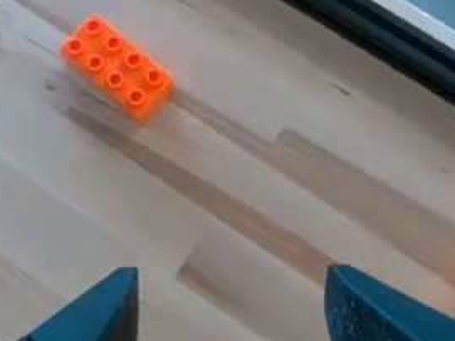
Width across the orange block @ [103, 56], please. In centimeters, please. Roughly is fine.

3 cm

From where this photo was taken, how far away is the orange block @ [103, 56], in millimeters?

321 mm

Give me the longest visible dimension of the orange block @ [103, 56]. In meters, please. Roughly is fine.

0.07 m

